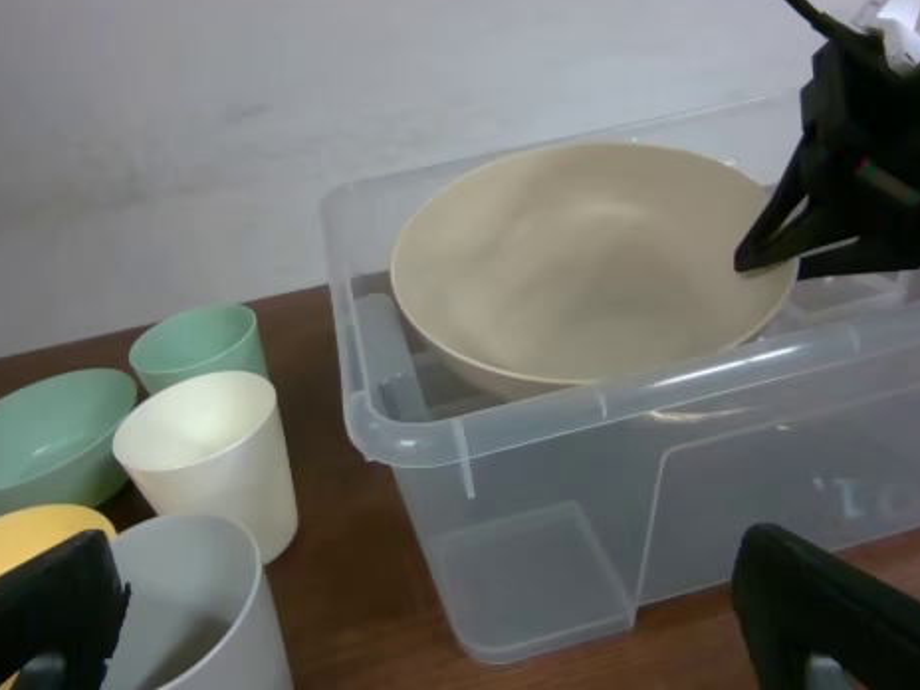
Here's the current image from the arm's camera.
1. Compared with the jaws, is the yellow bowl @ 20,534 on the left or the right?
Left, no doubt.
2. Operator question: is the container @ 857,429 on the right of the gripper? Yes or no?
yes
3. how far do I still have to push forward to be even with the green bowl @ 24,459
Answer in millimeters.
Roughly 282 millimeters.
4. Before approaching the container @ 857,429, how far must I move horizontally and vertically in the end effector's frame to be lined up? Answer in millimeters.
Go 151 millimeters right and 57 millimeters down.
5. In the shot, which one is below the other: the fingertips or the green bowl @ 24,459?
In the shot, the fingertips are below the green bowl @ 24,459.
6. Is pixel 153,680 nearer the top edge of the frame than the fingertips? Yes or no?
No.
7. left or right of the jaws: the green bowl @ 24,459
Going by the photo, left.
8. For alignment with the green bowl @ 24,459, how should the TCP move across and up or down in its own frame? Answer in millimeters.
Move 279 millimeters left and 196 millimeters down.
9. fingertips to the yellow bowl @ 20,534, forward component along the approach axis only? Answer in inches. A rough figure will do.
Roughly 7 inches.
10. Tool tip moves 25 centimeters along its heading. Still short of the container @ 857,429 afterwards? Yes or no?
no
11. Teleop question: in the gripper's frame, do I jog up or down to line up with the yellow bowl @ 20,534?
Move down.
